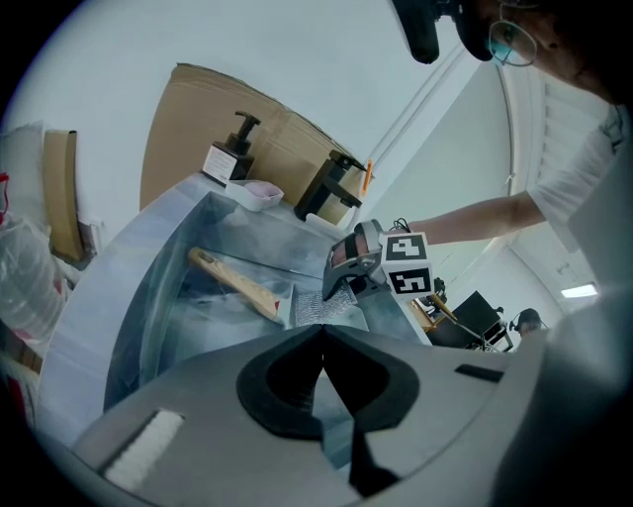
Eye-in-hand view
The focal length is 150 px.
camera depth of the small dish at (255, 193): 24.3 centimeters
distance between the black tap at (331, 189) and the soap pump bottle at (228, 152): 19.8 centimeters
dist pixel (439, 141) to pixel (387, 247): 68.2 centimeters
depth reading for the scrubber at (315, 310): 27.6 centimeters
pixel (386, 164) compared to the black tap at (331, 189), nearer: the black tap at (331, 189)
viewer distance to the soap pump bottle at (228, 152): 21.0 centimeters
